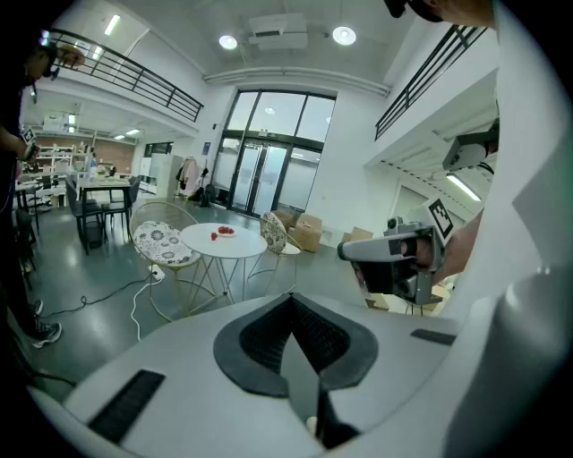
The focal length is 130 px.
### is the spot at (170, 179) more distant from the lens than the spot at (376, 119)
(yes/no)
Yes

### Say whether the spot at (346, 135) is located less than 2 meters from the camera that shot this. (yes/no)
No

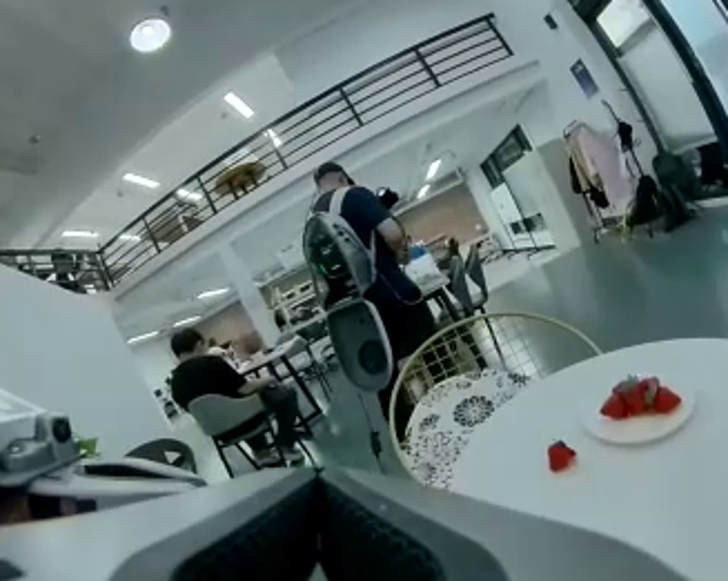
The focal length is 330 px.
### is the spot at (199, 366) more distant from the lens than the spot at (214, 107)
(yes/no)
No

### Say whether the spot at (34, 328) is located less than 1.1 meters from the camera that shot this. (yes/no)
No

